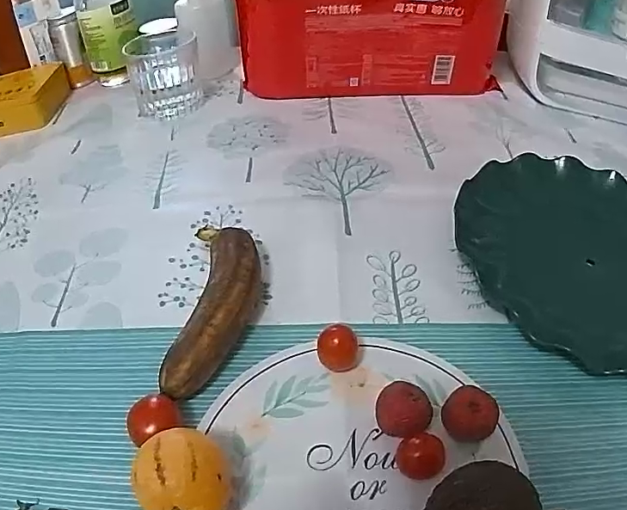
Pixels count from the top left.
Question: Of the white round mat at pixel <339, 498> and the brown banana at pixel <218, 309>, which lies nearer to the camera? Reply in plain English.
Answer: Should be the white round mat.

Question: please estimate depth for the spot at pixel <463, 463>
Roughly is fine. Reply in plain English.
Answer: 11 inches or so.

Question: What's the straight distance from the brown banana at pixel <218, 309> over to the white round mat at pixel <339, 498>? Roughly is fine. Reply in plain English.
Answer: Estimated: 5 inches.

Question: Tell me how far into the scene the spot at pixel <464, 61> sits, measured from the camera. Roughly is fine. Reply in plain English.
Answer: The camera is 22 inches from the spot at pixel <464, 61>.

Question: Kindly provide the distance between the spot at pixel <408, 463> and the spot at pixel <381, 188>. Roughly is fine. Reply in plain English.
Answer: Roughly 10 inches in a straight line.

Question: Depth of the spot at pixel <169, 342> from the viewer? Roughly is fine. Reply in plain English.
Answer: 14 inches.

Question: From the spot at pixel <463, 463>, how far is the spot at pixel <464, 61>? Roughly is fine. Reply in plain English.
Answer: Estimated: 18 inches.

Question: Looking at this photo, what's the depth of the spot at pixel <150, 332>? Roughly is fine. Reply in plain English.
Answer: 14 inches from the camera.

